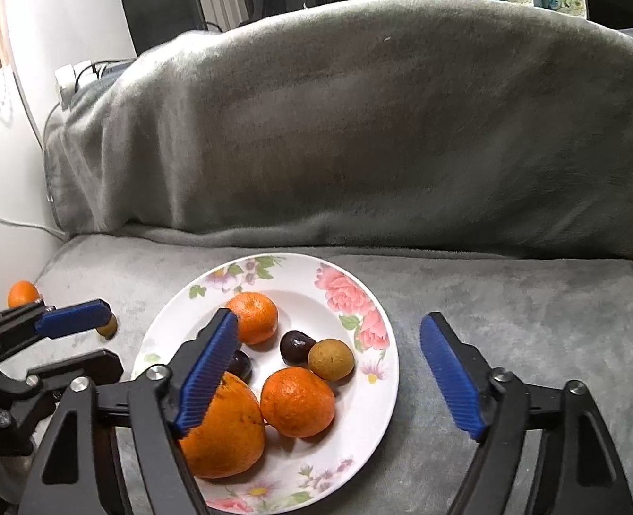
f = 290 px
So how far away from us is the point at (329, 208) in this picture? Close to 9.5 inches.
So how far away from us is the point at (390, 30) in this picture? Close to 4.9 inches.
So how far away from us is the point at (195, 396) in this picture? Close to 2.8 inches.
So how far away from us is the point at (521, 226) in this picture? Close to 7.2 inches.
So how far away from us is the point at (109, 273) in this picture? Close to 12.1 inches.
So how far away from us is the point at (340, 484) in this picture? Close to 4.1 inches.
